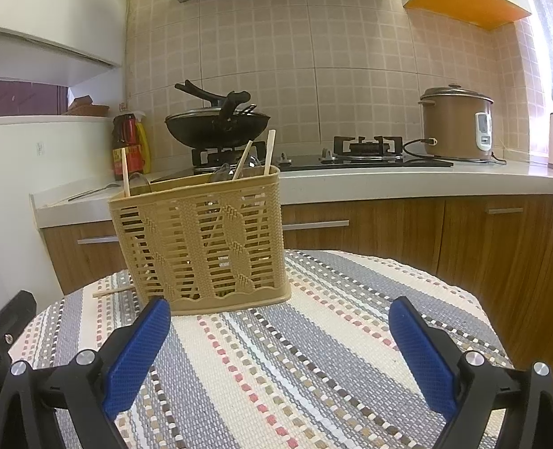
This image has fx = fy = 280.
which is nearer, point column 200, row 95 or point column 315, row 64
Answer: point column 200, row 95
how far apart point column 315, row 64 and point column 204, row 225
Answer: approximately 94.7 centimeters
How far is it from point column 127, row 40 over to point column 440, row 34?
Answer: approximately 140.0 centimeters
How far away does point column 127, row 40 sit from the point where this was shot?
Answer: approximately 89.2 centimeters
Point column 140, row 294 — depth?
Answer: approximately 28.9 centimeters
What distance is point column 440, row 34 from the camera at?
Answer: approximately 85.4 centimeters
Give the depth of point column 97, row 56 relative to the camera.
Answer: approximately 73.1 centimeters
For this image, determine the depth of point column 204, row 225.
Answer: approximately 26.4 centimeters
